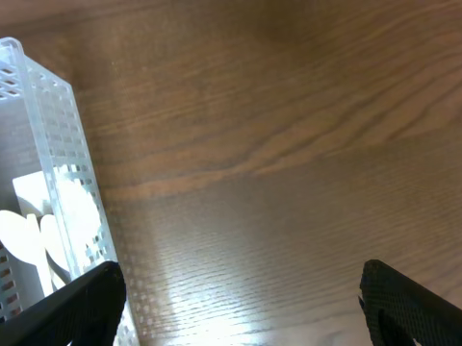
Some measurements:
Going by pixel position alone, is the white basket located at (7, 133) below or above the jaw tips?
above
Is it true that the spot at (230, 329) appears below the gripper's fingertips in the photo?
yes
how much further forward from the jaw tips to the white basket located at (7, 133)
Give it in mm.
236 mm
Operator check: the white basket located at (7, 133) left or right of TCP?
left
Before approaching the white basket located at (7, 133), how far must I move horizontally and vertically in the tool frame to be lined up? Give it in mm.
left 240 mm / down 26 mm
